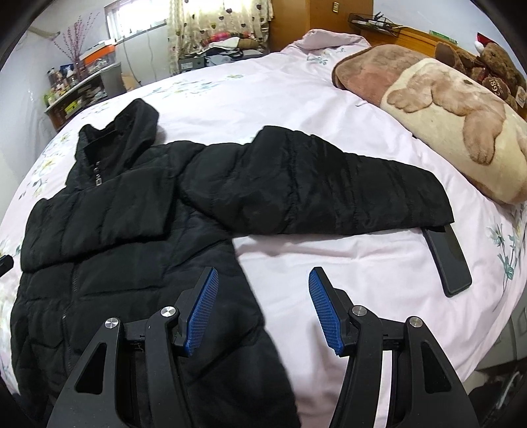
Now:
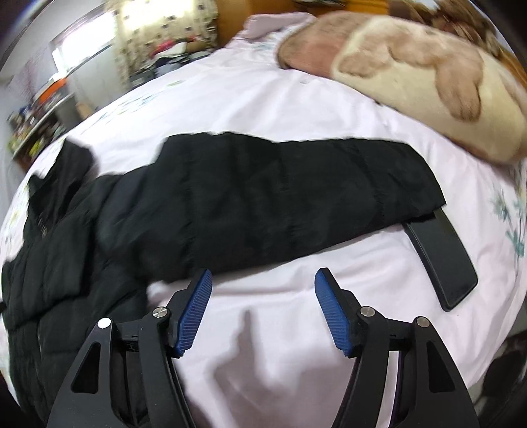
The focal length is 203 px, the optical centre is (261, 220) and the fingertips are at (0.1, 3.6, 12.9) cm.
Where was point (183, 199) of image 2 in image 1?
[288, 175]
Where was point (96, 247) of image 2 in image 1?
[180, 199]
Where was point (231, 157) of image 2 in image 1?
[319, 155]
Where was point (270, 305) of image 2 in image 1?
[336, 264]
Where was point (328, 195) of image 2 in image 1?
[378, 196]
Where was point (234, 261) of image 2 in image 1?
[317, 227]
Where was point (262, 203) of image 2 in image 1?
[336, 192]
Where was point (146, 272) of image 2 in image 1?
[242, 224]
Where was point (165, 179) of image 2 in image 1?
[270, 157]
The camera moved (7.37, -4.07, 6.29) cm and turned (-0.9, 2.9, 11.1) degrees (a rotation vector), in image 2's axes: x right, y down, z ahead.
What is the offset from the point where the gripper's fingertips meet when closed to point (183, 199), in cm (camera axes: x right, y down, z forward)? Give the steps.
Same point in image 1: (288, 175)
Lens distortion: small
Corrected for the turn = (288, 175) rotated by (0.9, -2.9, -11.1) degrees = (268, 168)
Disparity in x = 268 - 183 = 85 px
Pixels from centre = 268 - 261 = 7 px
Depth = (focal length × move right - pixels from centre × move ahead) / disparity = (203 × 7.37 - 7 × 6.29) / 85 = (1496.11 - 44.03) / 85 = 1452.08 / 85 = 17.1 cm
Right of the camera ≈ -7.0 cm
Down from the camera ≈ -1.9 cm
From the fingertips = (right, down, depth) - fingertips = (-7.0, -1.9, 17.1) - (0.1, 3.6, 12.9) = (-7.1, -5.5, 4.2) cm
Between the fingers? no
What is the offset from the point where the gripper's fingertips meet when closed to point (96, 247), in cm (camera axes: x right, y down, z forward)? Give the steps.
Same point in image 1: (180, 199)
Lens distortion: too large to triangulate
Depth by eye ≈ 17.6 cm
Right of the camera ≈ -19.2 cm
Down from the camera ≈ 3.1 cm
From the fingertips = (right, down, depth) - fingertips = (-19.2, 3.1, 17.6) - (0.1, 3.6, 12.9) = (-19.3, -0.5, 4.7) cm
Between the fingers? no
